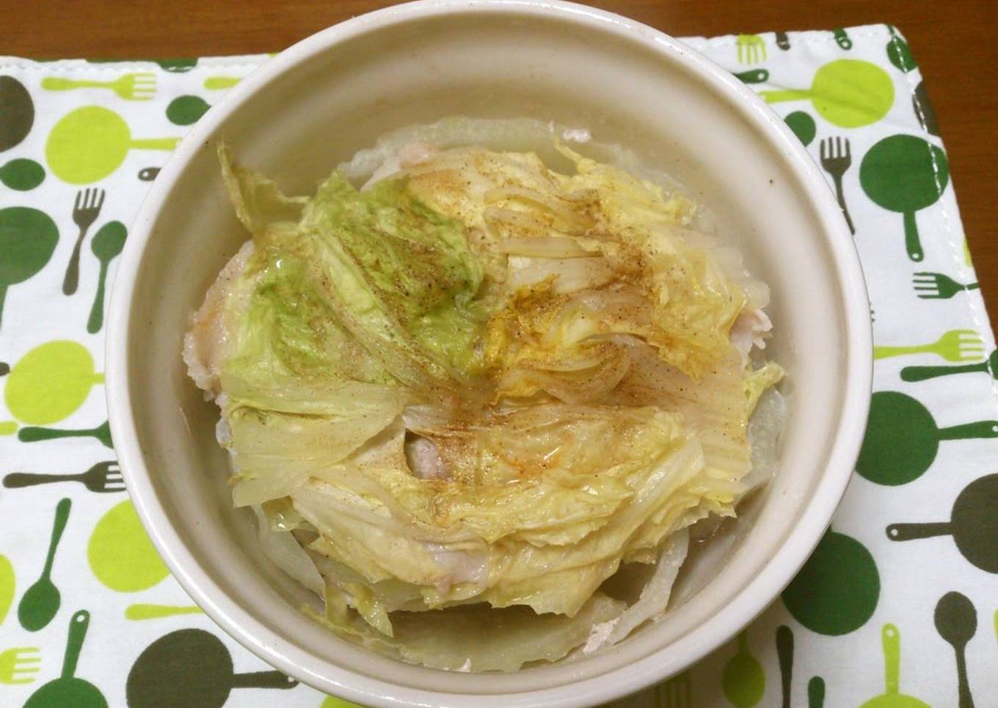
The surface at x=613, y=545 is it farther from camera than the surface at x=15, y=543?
No
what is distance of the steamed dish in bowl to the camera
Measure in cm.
~27.6 centimetres
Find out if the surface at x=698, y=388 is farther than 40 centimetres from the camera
No
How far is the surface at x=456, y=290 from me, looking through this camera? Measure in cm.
~28.3 centimetres
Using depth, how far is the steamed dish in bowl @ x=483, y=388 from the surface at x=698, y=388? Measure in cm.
~5.1 centimetres
